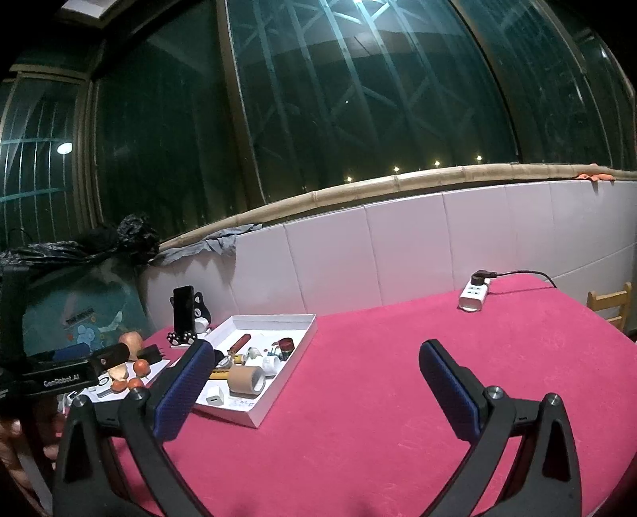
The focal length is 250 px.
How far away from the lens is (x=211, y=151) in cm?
69.0

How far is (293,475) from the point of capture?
8.24 inches

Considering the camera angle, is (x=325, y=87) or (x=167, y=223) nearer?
(x=325, y=87)

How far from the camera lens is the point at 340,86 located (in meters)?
0.645

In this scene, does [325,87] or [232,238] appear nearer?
[232,238]

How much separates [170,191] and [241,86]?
1.496 feet

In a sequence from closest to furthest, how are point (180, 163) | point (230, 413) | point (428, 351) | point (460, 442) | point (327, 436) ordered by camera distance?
point (428, 351), point (460, 442), point (327, 436), point (230, 413), point (180, 163)

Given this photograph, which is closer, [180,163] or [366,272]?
[366,272]

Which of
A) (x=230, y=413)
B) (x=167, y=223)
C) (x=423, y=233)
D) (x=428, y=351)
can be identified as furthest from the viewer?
(x=167, y=223)

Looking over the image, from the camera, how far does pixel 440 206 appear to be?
510 millimetres

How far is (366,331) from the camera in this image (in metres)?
0.497

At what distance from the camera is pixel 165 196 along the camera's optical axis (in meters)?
0.776

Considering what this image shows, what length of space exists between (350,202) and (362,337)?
319 mm

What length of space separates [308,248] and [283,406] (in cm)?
36.3

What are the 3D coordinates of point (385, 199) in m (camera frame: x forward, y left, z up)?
(0.570, -0.169, 0.168)

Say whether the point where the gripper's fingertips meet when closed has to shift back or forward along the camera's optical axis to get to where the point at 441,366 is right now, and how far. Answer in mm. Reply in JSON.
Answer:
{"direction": "back", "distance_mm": 46}

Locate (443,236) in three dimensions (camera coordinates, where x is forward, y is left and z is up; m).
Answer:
(0.525, -0.302, 0.077)

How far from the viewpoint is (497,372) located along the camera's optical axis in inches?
10.26

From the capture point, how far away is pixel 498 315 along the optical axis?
0.383 m

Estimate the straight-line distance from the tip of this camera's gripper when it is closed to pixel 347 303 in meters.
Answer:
0.484

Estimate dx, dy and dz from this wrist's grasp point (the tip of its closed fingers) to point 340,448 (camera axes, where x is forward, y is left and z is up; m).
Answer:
(0.109, -0.028, -0.183)

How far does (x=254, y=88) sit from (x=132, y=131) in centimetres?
59.4

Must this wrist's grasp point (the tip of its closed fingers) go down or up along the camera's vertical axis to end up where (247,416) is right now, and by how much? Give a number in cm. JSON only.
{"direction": "down", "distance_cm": 16.9}

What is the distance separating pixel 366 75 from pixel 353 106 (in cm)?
13.9

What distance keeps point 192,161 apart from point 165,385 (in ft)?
2.823

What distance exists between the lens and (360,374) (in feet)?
1.211

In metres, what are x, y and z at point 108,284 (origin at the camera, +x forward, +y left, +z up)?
(0.540, 0.626, -0.050)
